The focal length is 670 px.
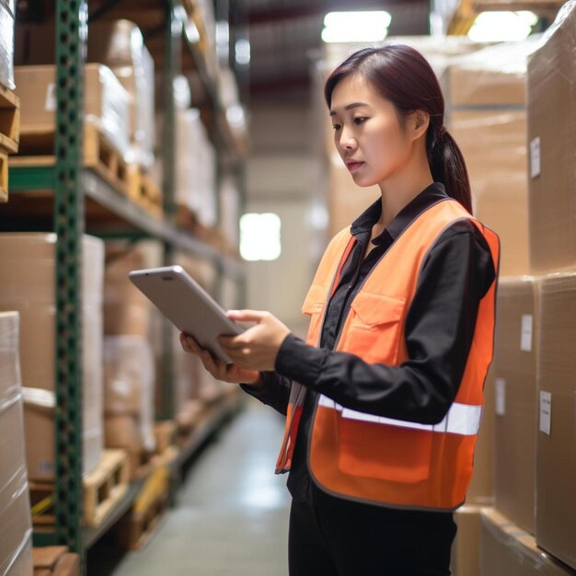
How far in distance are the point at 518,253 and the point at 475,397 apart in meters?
1.74

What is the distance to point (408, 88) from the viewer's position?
1506 millimetres

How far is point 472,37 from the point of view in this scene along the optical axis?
159 inches

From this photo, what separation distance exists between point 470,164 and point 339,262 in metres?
1.62

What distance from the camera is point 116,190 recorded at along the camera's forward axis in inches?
133

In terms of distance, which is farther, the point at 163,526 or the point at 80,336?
the point at 163,526

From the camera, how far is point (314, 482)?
57.9 inches

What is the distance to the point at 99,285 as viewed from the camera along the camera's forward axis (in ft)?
10.8

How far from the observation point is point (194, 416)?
233 inches

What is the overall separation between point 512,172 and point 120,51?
2206mm

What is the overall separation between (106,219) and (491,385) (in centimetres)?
264

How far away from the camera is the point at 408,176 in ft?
5.23

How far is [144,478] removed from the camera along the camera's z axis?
13.2 ft

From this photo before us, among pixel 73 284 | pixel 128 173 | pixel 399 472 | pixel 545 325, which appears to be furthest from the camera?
pixel 128 173

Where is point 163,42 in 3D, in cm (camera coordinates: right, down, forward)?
(-92, -181, 494)

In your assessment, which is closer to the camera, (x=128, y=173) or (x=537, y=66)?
(x=537, y=66)

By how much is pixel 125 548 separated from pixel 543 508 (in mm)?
2607

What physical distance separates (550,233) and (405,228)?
905 mm

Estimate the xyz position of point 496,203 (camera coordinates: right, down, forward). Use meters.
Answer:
(0.94, -0.38, 3.02)

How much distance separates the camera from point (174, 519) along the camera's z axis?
4.50m

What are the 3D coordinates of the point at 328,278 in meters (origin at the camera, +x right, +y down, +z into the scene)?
(0.10, -0.02, 1.69)

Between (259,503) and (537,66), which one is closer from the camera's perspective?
(537,66)

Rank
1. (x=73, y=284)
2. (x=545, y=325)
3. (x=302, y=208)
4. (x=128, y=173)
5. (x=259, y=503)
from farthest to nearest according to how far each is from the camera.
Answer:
(x=302, y=208), (x=259, y=503), (x=128, y=173), (x=73, y=284), (x=545, y=325)
